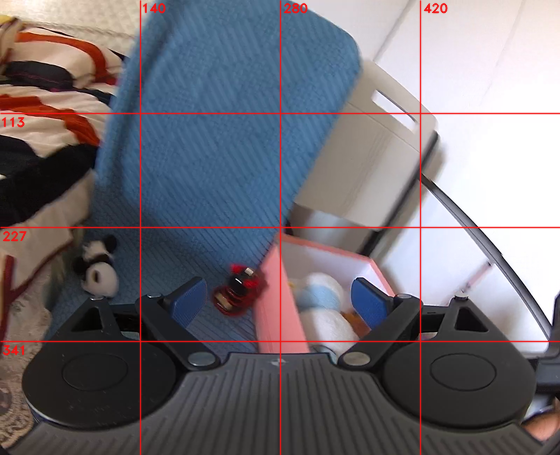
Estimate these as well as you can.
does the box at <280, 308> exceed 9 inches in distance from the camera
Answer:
Yes
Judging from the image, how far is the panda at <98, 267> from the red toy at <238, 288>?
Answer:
Around 10.0 inches
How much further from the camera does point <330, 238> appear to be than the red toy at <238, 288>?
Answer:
Around 25.1 inches
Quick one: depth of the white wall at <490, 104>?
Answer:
Around 20.9 inches
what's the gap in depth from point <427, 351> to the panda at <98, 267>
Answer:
Around 11.5 inches
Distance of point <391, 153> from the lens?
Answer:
Around 22.7 inches
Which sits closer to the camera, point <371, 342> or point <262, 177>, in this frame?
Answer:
Point <371, 342>
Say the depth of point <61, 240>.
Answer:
Around 12.5 inches
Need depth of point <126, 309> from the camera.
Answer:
Around 3.3 inches
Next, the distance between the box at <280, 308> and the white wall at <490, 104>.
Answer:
Around 31.5 inches
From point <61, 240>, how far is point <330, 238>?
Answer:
Around 38.5 inches
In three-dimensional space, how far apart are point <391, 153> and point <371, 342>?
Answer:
Around 23.5 inches
